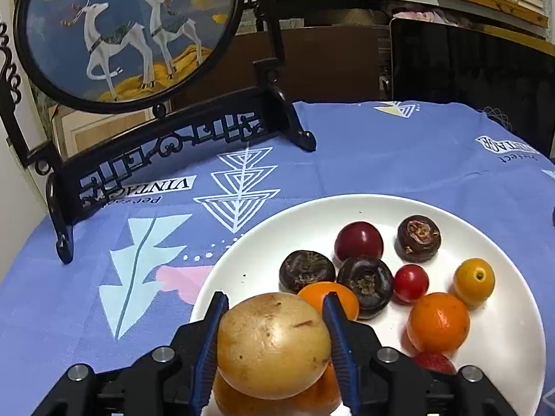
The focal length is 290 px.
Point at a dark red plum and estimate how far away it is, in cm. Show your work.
Location: (359, 240)
Opposite edges: (334, 242), (381, 238)
Size in the image = sqrt((381 - 334)^2 + (242 - 238)^2) = 47 px
Actual size ≈ 3.7 cm
Depth = focal length * actual size / size in the image = 290 * 3.7 / 47 = 22.8 cm
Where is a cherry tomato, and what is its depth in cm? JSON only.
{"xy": [411, 283], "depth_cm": 18.8}
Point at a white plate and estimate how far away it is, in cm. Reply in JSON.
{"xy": [510, 334], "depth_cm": 15.5}
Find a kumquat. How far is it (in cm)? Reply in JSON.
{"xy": [473, 280], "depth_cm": 17.3}
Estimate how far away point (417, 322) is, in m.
0.159
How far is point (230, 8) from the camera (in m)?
0.308
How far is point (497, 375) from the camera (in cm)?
14.0
